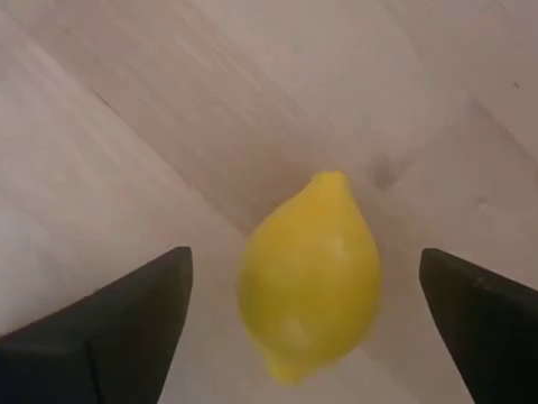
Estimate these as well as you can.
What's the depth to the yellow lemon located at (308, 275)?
roughly 9.9 centimetres
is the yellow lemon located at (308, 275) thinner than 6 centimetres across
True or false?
true
